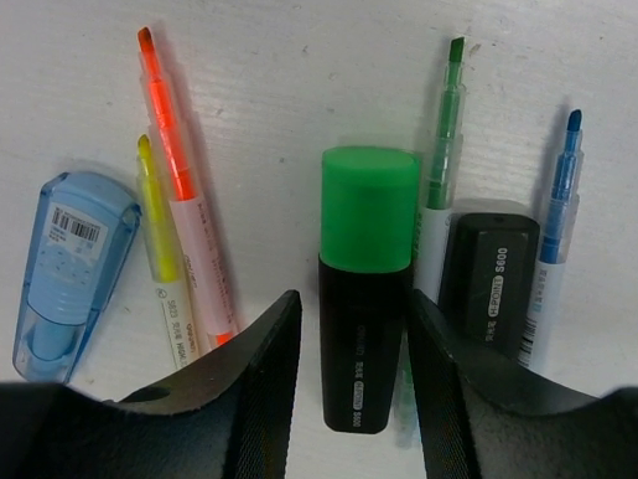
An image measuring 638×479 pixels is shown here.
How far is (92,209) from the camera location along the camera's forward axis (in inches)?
5.55

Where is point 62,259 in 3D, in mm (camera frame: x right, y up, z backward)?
(-75, -6, -149)

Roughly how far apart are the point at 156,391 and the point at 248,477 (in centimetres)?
2.0

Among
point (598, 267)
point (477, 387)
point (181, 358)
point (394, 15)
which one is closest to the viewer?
point (477, 387)

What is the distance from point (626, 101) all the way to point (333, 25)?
0.08 m

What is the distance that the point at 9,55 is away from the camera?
13.5cm

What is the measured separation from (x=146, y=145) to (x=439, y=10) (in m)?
0.09

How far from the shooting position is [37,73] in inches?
5.37

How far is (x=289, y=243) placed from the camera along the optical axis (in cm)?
15.4

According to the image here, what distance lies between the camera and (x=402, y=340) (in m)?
0.16

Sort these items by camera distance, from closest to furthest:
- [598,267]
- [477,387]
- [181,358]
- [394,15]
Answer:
[477,387]
[394,15]
[598,267]
[181,358]

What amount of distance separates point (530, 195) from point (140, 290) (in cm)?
12.9

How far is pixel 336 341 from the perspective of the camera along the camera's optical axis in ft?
0.51

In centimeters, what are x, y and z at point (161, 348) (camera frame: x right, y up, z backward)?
(-5.6, -3.9, -18.0)

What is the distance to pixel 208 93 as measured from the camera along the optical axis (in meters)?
0.13

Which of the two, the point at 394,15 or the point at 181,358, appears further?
the point at 181,358

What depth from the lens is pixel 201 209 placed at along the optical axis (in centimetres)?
14.6

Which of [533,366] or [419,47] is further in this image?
[533,366]

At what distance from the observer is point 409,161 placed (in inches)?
5.01

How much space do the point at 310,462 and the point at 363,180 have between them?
134 millimetres

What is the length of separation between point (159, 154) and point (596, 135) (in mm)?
122

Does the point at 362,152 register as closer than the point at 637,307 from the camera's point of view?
Yes

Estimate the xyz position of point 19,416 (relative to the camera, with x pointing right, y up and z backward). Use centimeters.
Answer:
(-2.0, -1.2, -3.5)
